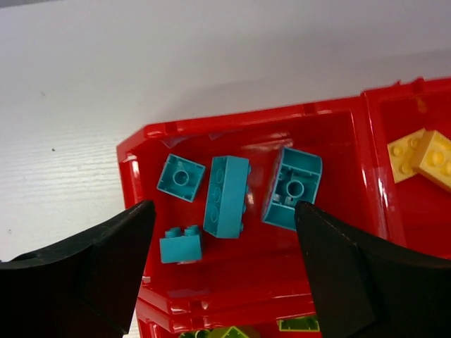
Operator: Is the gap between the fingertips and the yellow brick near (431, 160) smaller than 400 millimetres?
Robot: yes
